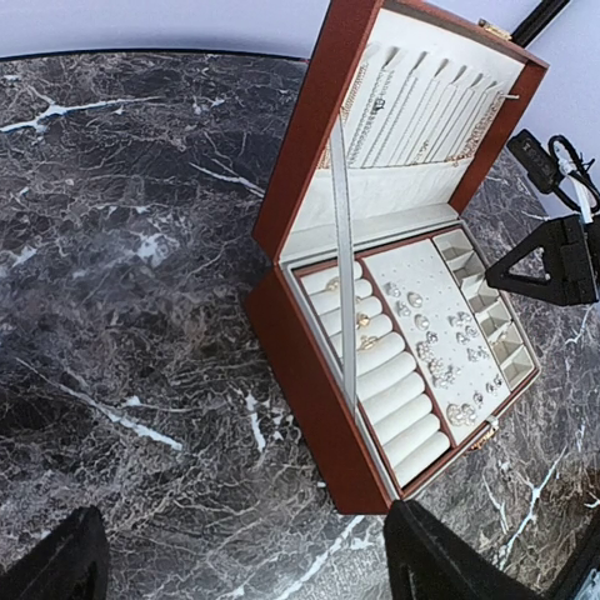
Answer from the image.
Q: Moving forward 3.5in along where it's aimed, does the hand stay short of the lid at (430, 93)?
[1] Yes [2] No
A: 1
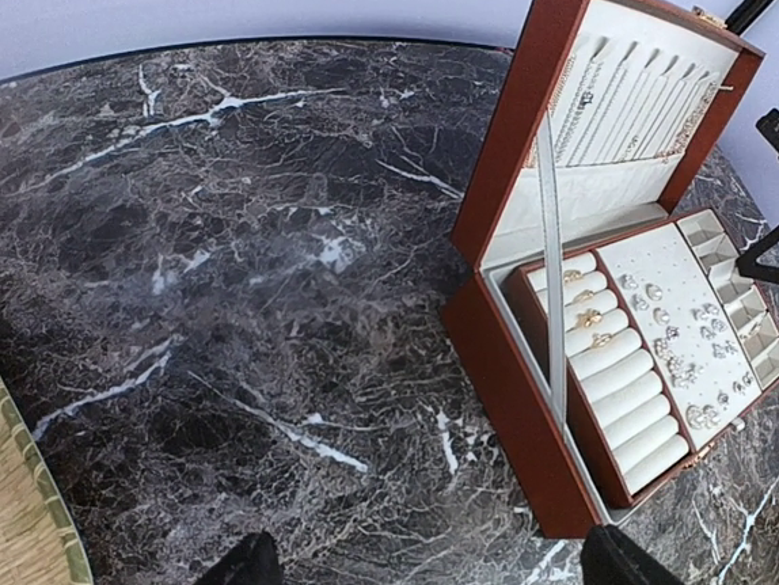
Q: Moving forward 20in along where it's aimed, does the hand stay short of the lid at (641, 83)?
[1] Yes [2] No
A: 2
